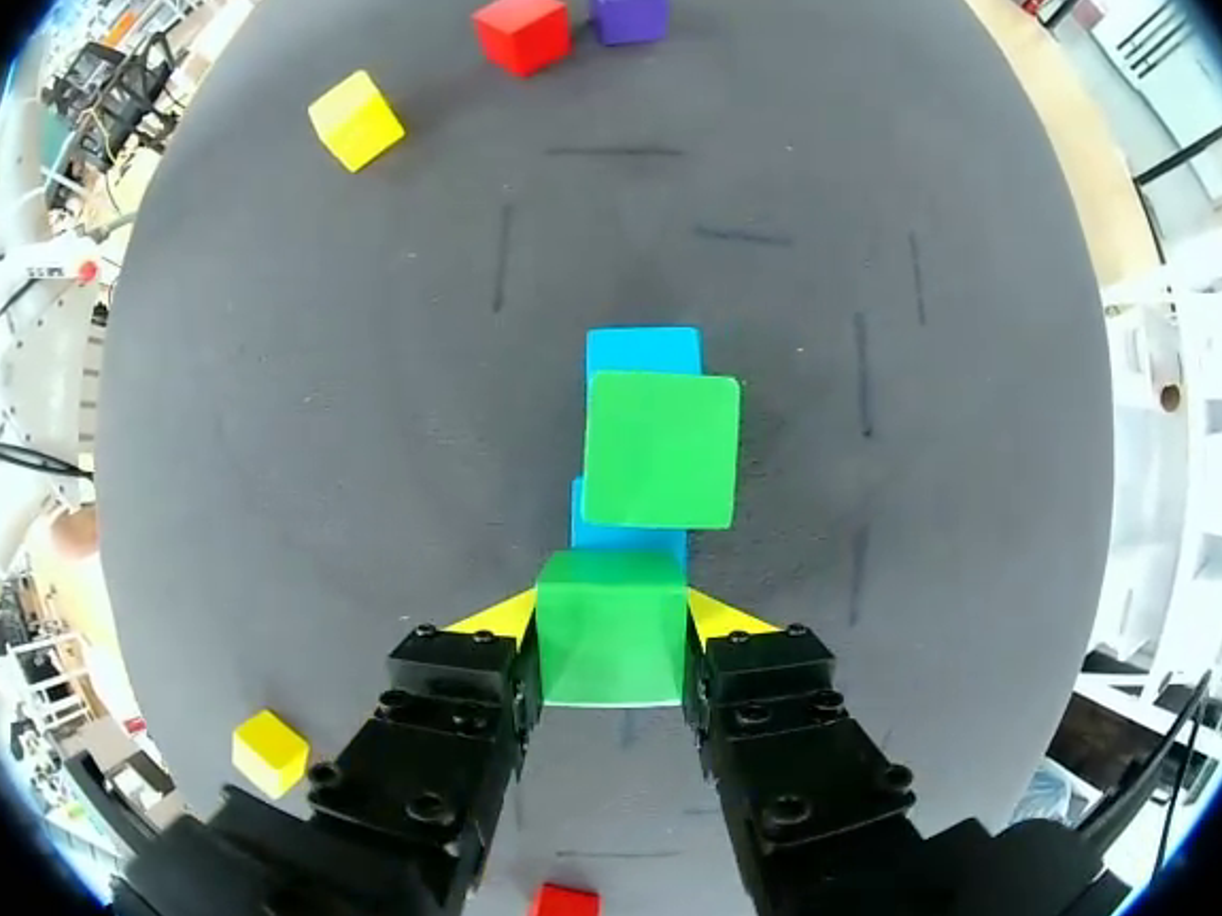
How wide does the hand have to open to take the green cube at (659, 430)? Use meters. Probably around 0.029 m.
